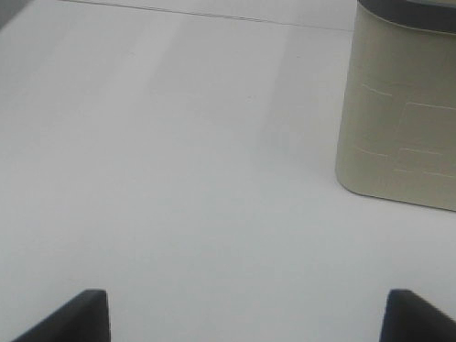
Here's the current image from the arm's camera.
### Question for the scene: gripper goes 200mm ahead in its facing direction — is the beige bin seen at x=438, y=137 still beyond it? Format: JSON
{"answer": true}

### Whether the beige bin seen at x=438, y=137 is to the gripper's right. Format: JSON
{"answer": true}

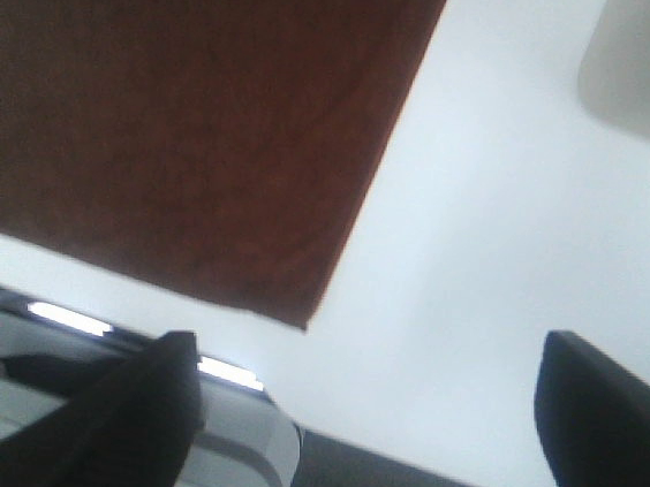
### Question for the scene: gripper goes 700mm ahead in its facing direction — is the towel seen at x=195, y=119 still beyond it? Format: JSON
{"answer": false}

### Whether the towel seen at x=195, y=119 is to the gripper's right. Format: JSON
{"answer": false}

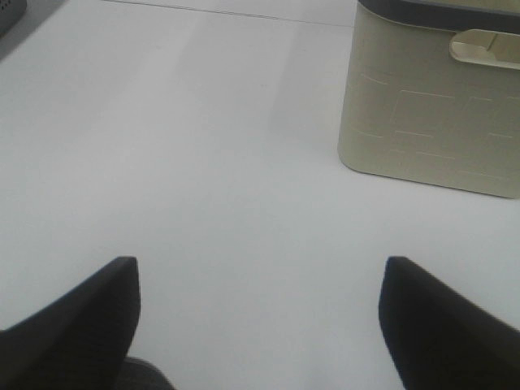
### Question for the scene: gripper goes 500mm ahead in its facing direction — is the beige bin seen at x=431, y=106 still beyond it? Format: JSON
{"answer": false}

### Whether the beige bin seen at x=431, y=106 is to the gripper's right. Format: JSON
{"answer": true}

